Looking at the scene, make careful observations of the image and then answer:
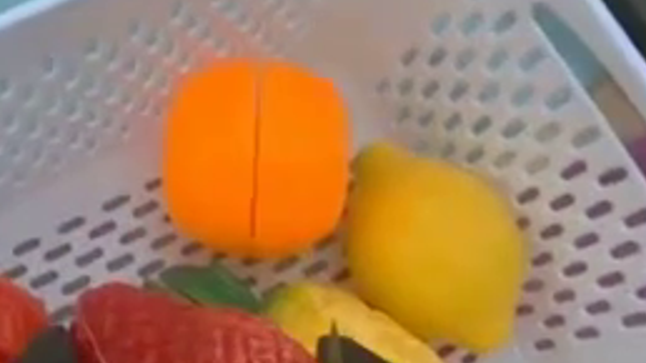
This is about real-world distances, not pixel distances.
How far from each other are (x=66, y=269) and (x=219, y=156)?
60mm

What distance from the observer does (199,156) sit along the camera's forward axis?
7.91 inches

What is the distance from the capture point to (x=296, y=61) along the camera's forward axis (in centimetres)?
24.3

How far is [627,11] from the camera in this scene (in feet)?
0.967

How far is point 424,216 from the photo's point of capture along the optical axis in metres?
0.219

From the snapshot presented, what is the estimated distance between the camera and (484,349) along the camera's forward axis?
0.234 metres

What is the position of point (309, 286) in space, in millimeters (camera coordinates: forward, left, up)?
(209, 4, -27)

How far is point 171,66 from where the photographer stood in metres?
0.207

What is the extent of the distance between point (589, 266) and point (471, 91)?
0.175 ft

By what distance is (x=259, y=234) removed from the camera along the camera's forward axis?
0.209 metres

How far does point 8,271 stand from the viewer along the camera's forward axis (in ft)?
0.713

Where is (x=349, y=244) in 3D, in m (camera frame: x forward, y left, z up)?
(0.230, -0.006, -0.017)

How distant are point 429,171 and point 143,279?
83 mm

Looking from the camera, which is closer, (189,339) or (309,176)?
(189,339)

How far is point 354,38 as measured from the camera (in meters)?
0.244

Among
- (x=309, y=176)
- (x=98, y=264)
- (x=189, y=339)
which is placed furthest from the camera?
(x=98, y=264)

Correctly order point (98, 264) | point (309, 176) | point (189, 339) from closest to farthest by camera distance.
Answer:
point (189, 339) < point (309, 176) < point (98, 264)

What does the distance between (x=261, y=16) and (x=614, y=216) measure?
0.097m

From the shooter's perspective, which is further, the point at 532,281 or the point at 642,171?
the point at 532,281

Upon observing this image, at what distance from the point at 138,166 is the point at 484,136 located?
0.094m

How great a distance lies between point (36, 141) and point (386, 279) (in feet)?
0.321

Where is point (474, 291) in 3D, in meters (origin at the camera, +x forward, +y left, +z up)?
(0.221, -0.037, -0.028)
